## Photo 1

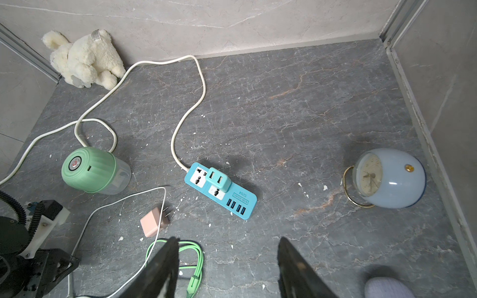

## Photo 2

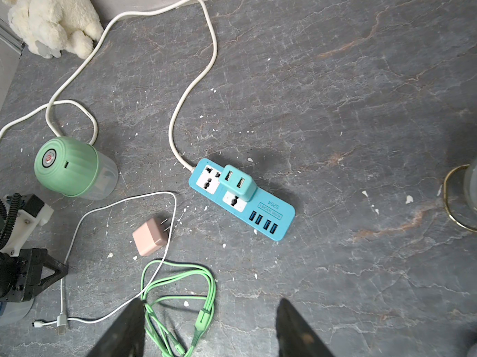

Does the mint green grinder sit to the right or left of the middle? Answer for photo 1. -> Left.
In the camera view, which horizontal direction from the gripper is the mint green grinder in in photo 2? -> Left.
